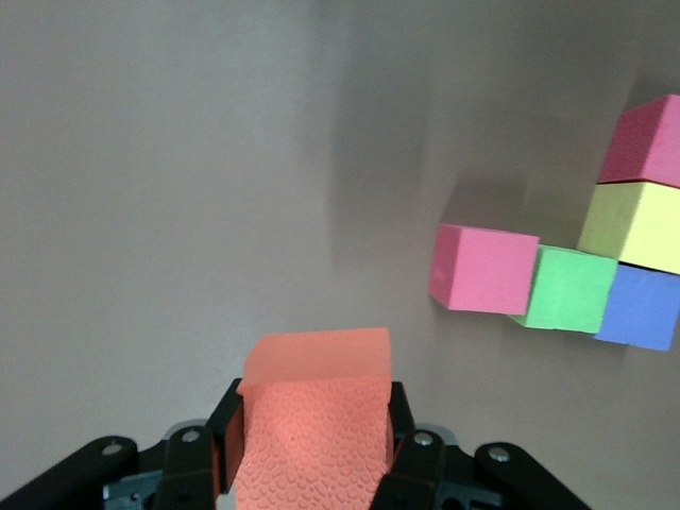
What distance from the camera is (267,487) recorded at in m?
0.140

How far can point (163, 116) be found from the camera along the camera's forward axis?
12.62 inches

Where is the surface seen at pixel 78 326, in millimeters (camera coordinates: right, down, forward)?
(-222, 56, 341)

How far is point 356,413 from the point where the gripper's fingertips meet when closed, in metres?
0.033

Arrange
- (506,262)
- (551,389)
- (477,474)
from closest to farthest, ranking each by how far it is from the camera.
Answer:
1. (477,474)
2. (506,262)
3. (551,389)

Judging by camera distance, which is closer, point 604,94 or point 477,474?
point 477,474

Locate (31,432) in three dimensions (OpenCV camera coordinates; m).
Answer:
(-0.270, 0.150, 0.353)

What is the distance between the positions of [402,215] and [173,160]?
7.48 inches

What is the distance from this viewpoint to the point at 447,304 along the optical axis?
0.305 meters

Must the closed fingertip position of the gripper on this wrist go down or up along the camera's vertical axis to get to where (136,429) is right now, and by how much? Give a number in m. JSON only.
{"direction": "down", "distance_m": 0.088}

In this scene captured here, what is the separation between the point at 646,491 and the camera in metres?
0.406

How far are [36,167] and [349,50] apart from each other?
262 mm

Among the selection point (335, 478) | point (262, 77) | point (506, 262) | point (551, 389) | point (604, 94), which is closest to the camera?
point (335, 478)

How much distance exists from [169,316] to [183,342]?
1.01 inches

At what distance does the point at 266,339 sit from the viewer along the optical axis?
18.9cm

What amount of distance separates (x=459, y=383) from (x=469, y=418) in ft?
0.121

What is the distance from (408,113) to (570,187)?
0.509 ft

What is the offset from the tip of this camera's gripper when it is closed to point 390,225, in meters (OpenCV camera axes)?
(0.050, -0.091, 0.183)

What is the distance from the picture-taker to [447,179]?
1.131ft

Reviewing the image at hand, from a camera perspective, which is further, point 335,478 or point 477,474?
point 335,478

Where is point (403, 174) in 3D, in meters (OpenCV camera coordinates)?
(0.050, -0.070, 0.342)

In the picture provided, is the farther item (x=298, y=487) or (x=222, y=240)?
(x=222, y=240)

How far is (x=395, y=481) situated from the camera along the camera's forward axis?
0.090 metres

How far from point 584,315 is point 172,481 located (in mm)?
311

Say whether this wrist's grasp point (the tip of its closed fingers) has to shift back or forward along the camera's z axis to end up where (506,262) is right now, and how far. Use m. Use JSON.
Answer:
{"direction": "forward", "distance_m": 0.136}

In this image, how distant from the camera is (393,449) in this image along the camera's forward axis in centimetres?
12.6

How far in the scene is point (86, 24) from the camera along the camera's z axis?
306 millimetres
